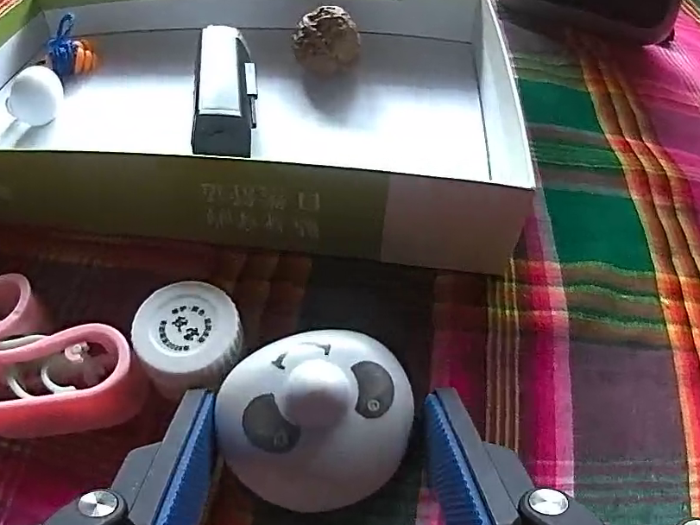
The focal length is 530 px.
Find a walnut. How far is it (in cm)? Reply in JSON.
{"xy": [324, 33], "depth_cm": 20.0}
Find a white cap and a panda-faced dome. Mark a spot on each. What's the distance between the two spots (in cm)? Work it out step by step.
White cap: at (186, 331), depth ≈ 12.1 cm
Panda-faced dome: at (312, 466), depth ≈ 10.4 cm
Offset across the image ≈ 3.9 cm
Depth offset = 12.1 - 10.4 = 1.7 cm
Distance = sqrt(offset across the image^2 + depth offset^2) = sqrt(3.9^2 + 1.7^2) = 4.3 cm
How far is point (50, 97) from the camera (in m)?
0.197
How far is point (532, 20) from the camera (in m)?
0.259
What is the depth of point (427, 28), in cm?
23.3
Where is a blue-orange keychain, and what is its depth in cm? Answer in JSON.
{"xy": [71, 52], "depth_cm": 22.2}
